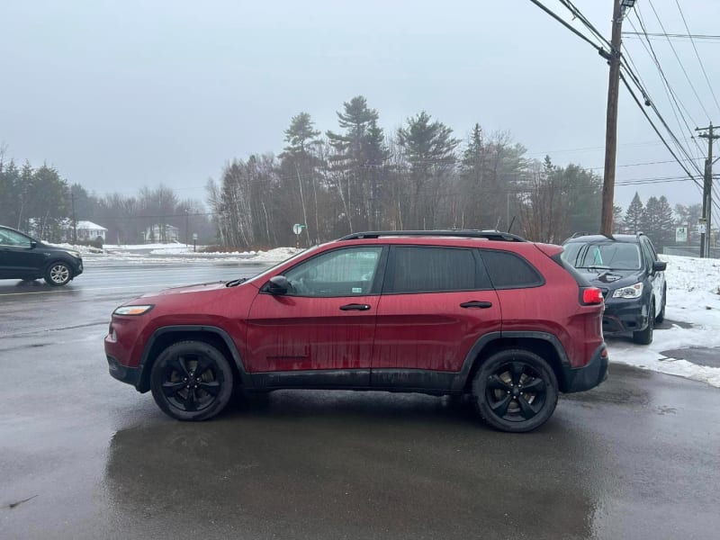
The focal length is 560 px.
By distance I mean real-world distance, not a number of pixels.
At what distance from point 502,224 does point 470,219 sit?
17.7ft

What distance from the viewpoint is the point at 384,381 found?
4.89 meters

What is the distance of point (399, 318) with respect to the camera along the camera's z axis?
4836mm

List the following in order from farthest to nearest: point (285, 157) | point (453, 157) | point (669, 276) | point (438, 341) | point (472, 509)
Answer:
point (285, 157) > point (453, 157) > point (669, 276) > point (438, 341) > point (472, 509)

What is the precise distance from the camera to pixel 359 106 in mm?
61844

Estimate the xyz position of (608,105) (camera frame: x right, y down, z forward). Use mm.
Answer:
(6430, -4244, 14500)

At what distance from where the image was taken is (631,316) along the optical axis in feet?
27.7

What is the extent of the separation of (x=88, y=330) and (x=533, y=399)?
7669 mm

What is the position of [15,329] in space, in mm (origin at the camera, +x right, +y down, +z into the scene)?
(-5828, 1013, 9500)

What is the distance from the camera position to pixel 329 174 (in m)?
57.2

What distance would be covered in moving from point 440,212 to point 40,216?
43897 mm

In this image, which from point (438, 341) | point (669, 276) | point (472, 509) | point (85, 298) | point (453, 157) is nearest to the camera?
point (472, 509)

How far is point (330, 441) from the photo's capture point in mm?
4703

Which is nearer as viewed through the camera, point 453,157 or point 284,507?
point 284,507

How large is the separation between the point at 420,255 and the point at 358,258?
1.84ft

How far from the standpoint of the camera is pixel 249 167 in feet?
212

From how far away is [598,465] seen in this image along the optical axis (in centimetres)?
431

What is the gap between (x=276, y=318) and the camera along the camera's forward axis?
490 cm

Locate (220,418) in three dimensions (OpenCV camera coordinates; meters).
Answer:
(-1.29, 1.37, 5.16)

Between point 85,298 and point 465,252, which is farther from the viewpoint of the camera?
point 85,298

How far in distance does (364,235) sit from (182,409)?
231 cm

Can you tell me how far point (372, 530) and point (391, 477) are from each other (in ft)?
2.40

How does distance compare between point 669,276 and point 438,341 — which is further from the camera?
point 669,276
